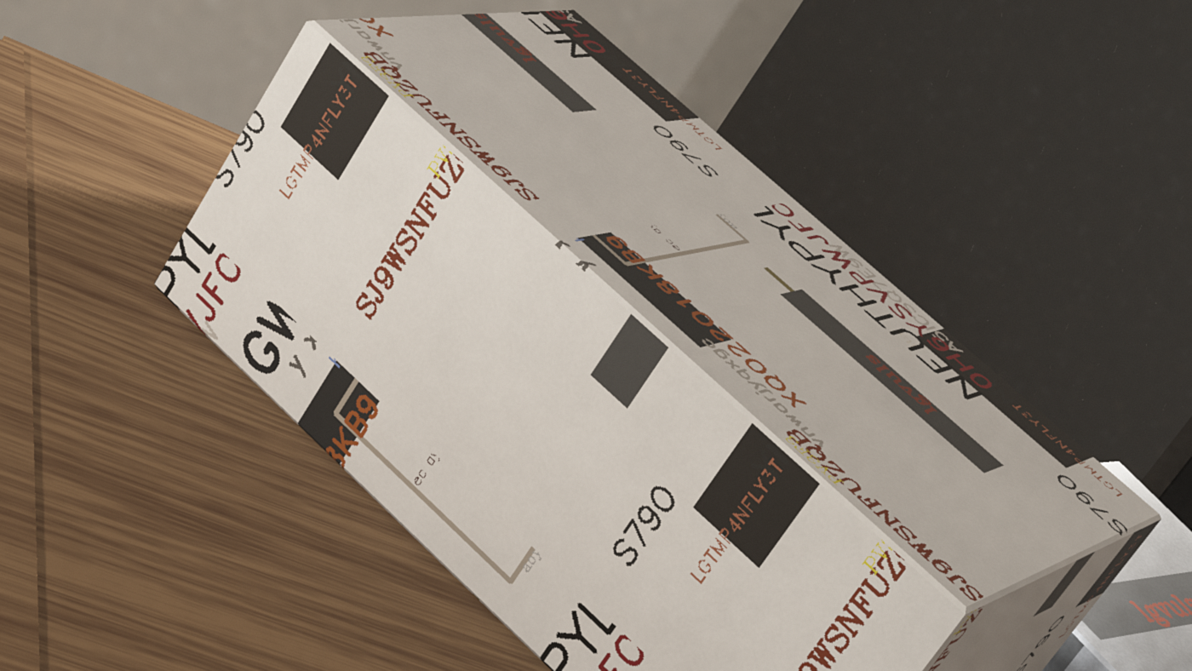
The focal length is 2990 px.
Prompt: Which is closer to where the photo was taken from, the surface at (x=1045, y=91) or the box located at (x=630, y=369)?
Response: the box located at (x=630, y=369)

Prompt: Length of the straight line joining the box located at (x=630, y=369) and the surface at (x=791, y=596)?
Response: about 48 mm

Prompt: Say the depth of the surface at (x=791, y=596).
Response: about 499 mm

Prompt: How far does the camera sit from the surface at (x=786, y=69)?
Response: about 2479 mm

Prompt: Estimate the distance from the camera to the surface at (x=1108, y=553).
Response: about 546 mm

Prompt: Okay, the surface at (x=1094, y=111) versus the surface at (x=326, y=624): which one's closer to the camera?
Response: the surface at (x=326, y=624)

